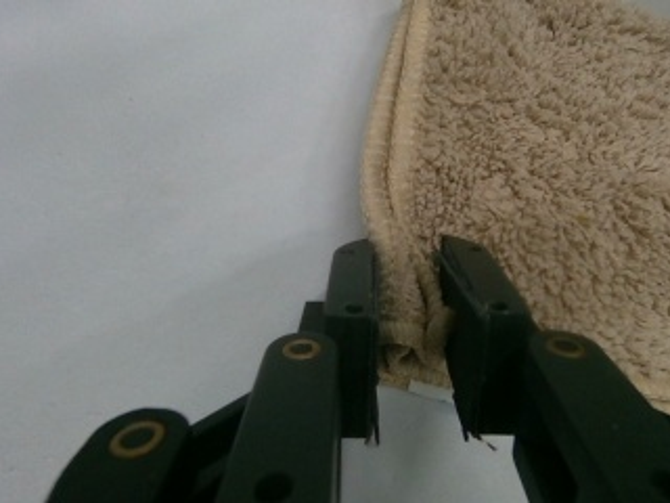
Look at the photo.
(1) Depth estimate for the spot at pixel column 256, row 154, please.
Solution: 119mm
(2) How far away does the spot at pixel column 509, row 206 sit from the point where this was shot?
Solution: 106mm
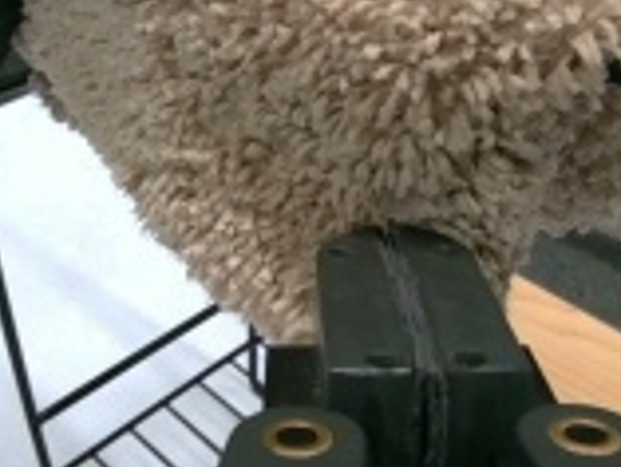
(3) Depth estimate for the spot at pixel column 381, row 41, please.
Solution: 121mm
(4) How far away does the spot at pixel column 512, row 184 sit from the point where this was shot?
Solution: 117mm
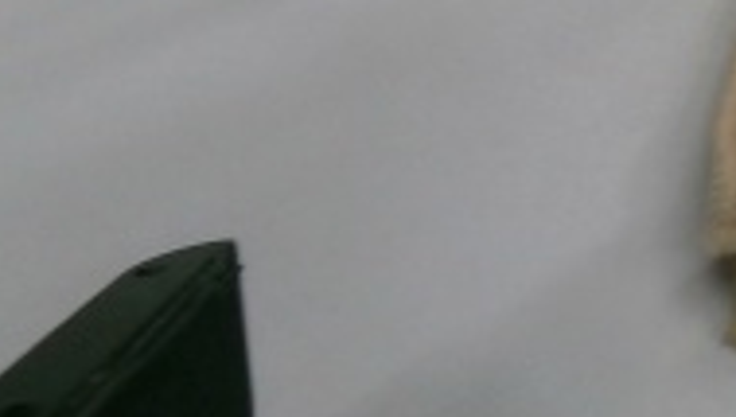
(5) Depth estimate for the spot at pixel column 500, row 403, please.
Solution: 148mm
(6) How far away does the spot at pixel column 83, row 72 sit from the point where this was shot?
Solution: 193mm
